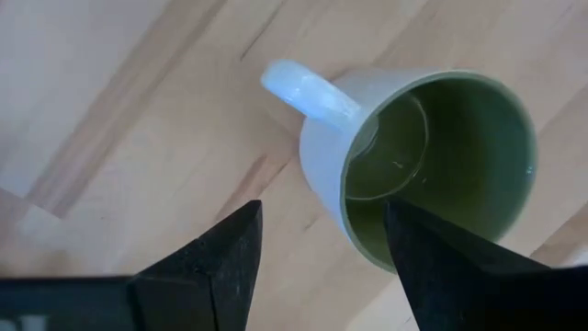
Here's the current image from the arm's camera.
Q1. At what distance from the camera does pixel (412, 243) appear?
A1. About 84 millimeters

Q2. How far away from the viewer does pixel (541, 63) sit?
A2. About 221 millimeters

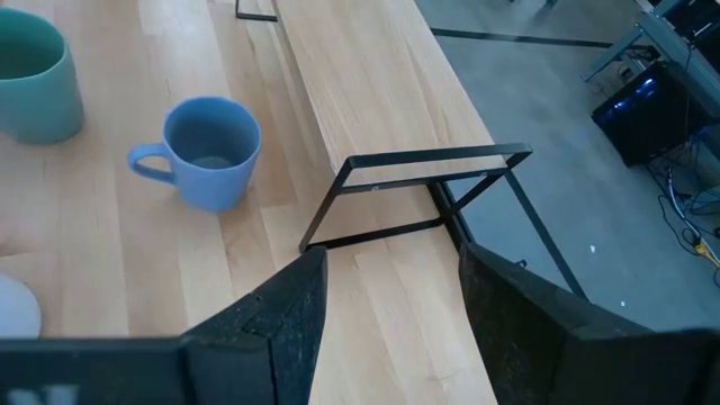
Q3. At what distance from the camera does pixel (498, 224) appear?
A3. About 1820 millimeters

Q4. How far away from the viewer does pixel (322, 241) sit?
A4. About 433 millimeters

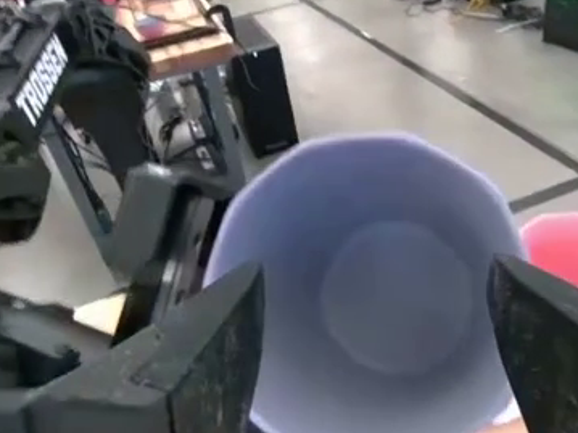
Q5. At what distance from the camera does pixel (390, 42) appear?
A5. About 4128 millimeters

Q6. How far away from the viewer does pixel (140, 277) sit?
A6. About 163 millimeters

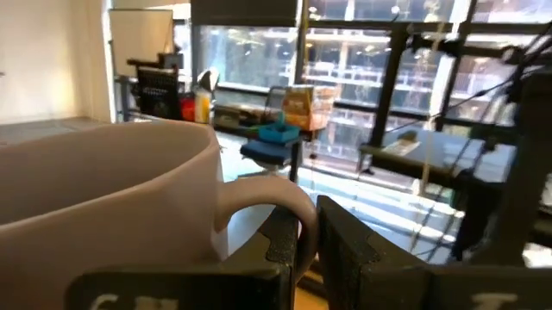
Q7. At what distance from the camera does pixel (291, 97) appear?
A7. About 2090 millimeters

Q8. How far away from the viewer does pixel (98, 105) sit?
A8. About 4283 millimeters

